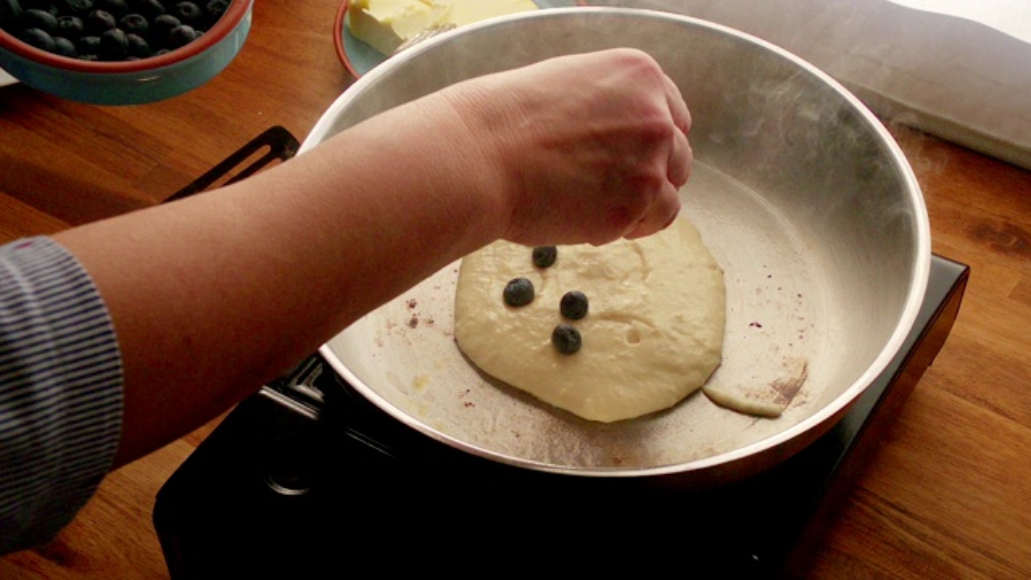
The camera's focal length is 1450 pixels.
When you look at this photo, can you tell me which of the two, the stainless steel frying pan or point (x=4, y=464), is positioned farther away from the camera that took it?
Out of the stainless steel frying pan and point (x=4, y=464), the one further from the camera is the stainless steel frying pan.
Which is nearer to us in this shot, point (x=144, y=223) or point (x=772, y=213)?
Looking at point (x=144, y=223) and point (x=772, y=213), the camera sits closer to point (x=144, y=223).
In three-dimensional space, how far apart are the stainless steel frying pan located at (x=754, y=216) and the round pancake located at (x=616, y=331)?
The stainless steel frying pan located at (x=754, y=216) and the round pancake located at (x=616, y=331) sit about 4.6 inches from each other.
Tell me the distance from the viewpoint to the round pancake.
The round pancake sits 27.0 inches from the camera.
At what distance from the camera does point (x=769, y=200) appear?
The range from the camera to point (x=769, y=200) is 30.0 inches.
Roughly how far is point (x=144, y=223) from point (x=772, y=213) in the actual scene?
Going straight from point (x=144, y=223) to point (x=772, y=213) covers 14.9 inches.
